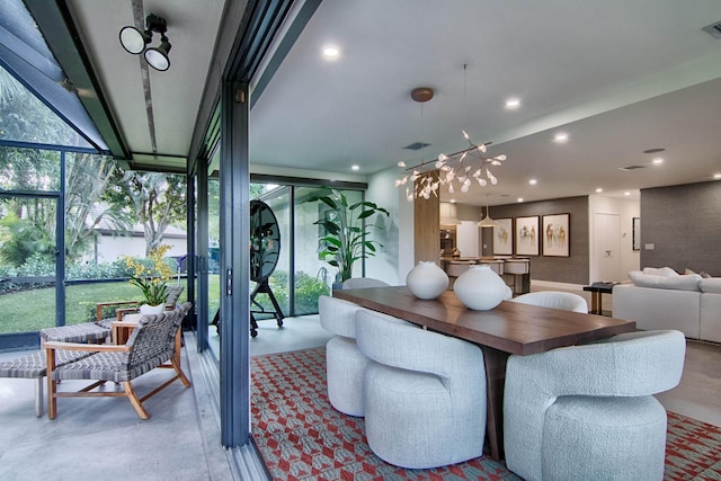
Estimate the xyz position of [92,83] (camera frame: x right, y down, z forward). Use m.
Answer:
(-1.94, -1.14, 2.62)

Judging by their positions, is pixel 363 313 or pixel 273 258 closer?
pixel 363 313

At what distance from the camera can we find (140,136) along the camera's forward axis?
4074 mm

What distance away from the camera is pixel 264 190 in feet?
19.6

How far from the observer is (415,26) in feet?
7.29

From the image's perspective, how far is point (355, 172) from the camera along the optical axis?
6531mm

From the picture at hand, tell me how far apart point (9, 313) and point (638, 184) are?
34.6ft

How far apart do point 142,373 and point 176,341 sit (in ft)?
2.06

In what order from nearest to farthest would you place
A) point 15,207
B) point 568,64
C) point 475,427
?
1. point 475,427
2. point 568,64
3. point 15,207

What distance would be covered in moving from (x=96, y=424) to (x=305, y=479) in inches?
70.1

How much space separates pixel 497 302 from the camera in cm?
244

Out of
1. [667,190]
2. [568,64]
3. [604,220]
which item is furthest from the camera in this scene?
[604,220]

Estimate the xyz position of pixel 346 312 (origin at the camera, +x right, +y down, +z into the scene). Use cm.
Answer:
(-10, 50, 252)

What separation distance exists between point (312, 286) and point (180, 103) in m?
3.91

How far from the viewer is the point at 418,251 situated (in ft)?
18.2

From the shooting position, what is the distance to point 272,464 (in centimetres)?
196

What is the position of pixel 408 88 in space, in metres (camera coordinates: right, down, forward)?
(0.41, -1.29, 3.07)

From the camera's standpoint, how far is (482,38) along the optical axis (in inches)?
92.4

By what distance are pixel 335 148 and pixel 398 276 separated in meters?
2.30

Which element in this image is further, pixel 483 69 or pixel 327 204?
pixel 327 204

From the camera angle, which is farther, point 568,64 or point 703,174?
point 703,174

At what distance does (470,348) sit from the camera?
1.97 meters

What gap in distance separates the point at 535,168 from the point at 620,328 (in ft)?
14.0
